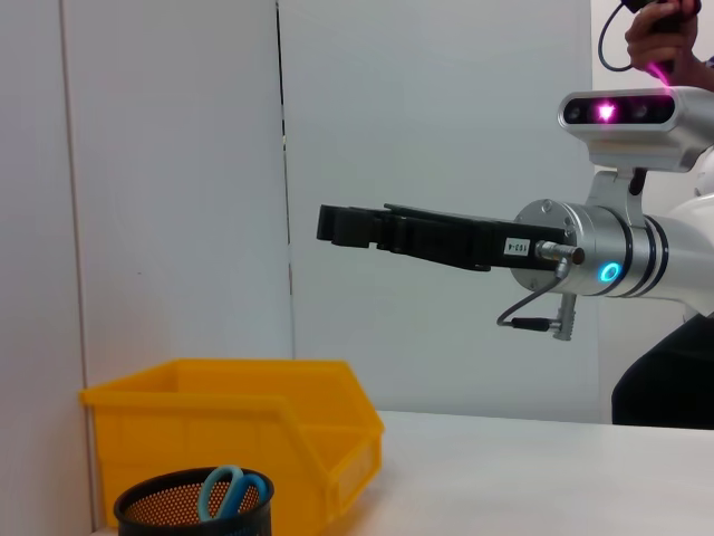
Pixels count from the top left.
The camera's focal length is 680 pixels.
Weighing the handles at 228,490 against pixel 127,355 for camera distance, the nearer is the handles at 228,490.
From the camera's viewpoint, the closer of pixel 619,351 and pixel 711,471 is pixel 711,471.
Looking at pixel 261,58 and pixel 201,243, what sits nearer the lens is pixel 201,243.
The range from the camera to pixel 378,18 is 88.7 cm.
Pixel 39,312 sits 52.4 cm from the camera.
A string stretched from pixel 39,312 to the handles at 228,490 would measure 23.5 cm.
